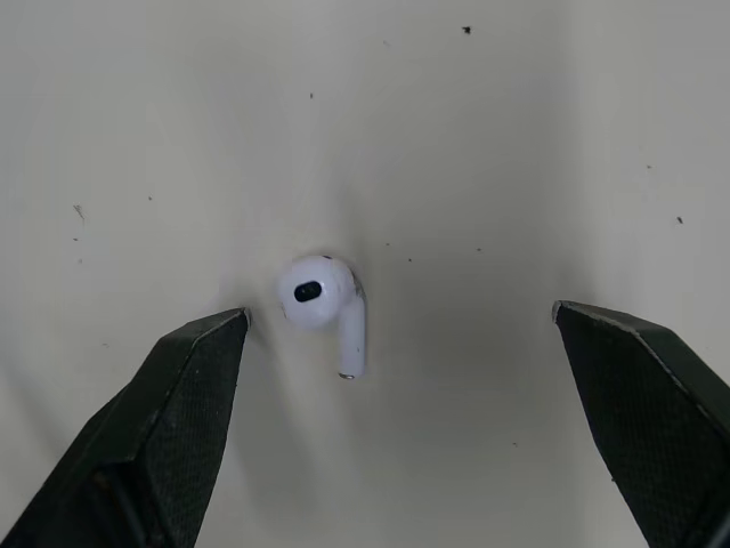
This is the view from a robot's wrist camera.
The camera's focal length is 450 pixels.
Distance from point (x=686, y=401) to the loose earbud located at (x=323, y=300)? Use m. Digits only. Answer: 0.07
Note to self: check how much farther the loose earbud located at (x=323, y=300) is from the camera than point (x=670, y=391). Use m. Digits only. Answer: 0.04
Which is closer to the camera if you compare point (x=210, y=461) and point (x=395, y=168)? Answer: point (x=210, y=461)
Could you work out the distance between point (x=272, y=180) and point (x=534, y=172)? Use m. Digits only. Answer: 0.06
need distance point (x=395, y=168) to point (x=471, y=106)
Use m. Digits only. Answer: 0.02
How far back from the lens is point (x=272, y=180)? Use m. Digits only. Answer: 0.10
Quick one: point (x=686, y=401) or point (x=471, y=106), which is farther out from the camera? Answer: point (x=471, y=106)
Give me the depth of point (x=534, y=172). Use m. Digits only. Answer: 0.10
